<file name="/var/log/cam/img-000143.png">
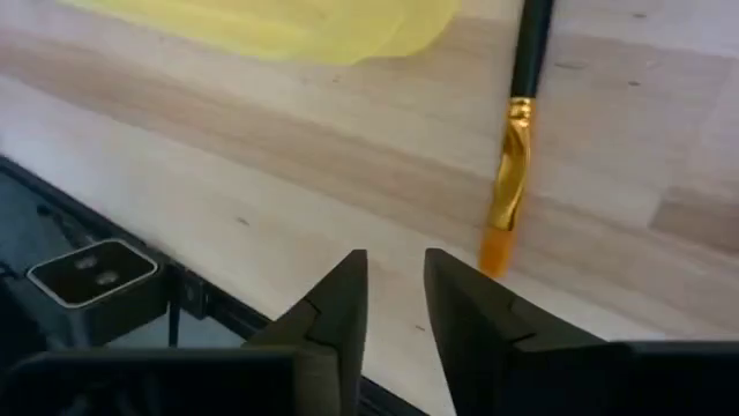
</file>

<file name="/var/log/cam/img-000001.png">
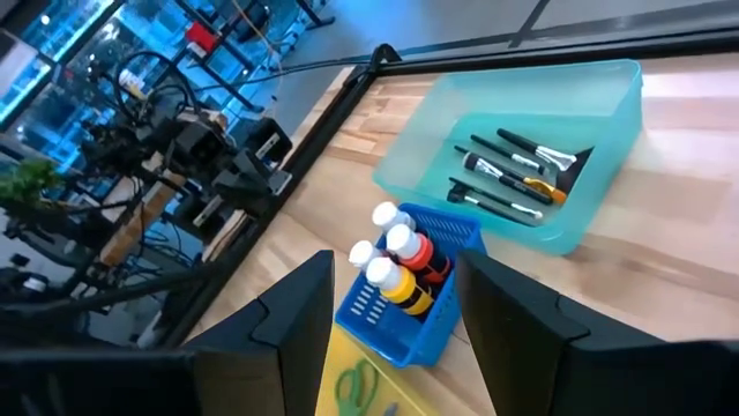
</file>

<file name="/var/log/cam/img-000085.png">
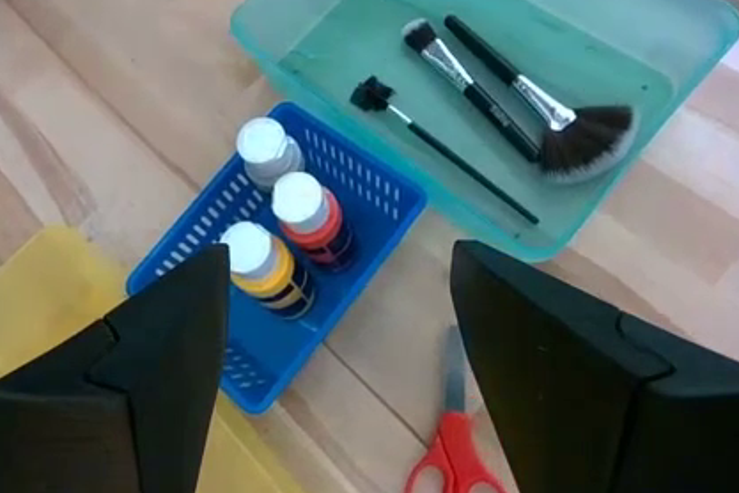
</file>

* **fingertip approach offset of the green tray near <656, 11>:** 10.5 inches
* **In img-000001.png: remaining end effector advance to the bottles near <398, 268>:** 8.2 inches
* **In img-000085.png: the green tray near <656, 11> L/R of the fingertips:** right
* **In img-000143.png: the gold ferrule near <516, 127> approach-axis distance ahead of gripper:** 0.4 inches
